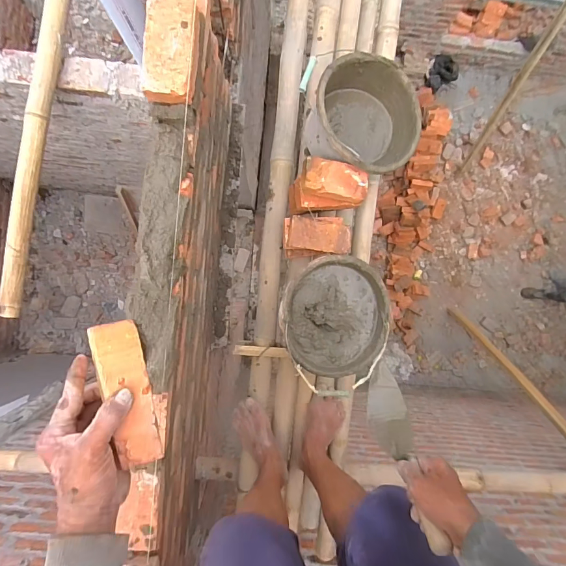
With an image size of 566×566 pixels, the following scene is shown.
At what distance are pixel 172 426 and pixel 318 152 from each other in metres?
0.75

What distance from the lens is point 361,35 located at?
1.09m

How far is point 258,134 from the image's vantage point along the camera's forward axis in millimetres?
2682

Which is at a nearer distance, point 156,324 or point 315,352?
point 156,324

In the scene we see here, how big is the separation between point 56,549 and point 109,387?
0.479 feet

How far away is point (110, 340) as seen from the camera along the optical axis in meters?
0.39

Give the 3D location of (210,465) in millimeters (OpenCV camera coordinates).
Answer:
(-241, 606, 1209)

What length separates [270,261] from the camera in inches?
42.38

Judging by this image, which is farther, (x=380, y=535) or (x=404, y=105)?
(x=404, y=105)

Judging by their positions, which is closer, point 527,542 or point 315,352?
point 315,352

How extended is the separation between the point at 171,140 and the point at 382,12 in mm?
884

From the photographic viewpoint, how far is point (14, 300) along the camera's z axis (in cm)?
114.2

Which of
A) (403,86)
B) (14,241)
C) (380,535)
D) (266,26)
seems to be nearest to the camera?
(380,535)

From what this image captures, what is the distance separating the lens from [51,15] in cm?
107.4

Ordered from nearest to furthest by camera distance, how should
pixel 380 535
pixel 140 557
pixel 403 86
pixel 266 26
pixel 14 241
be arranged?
1. pixel 380 535
2. pixel 140 557
3. pixel 403 86
4. pixel 14 241
5. pixel 266 26

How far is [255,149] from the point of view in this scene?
2.73 m

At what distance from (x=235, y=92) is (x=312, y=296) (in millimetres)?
732

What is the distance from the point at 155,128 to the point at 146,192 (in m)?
0.12

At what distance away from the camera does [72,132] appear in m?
1.64

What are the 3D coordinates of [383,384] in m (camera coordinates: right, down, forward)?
(0.196, 0.199, 0.710)

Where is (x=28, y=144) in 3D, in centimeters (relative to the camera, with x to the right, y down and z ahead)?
(-75.8, -41.1, 108.5)

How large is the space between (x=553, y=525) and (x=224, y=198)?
196.5cm

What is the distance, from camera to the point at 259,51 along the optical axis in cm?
238.5
